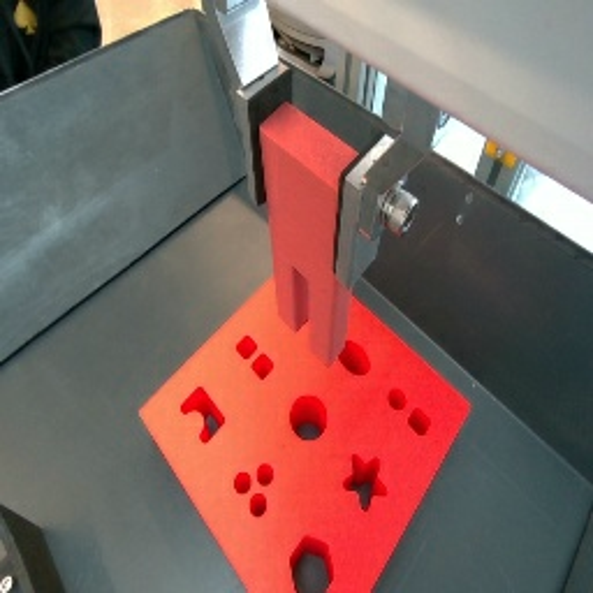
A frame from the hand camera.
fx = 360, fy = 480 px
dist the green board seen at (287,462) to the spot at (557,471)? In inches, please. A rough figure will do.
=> No green board in view.
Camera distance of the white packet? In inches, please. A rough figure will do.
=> No white packet in view.
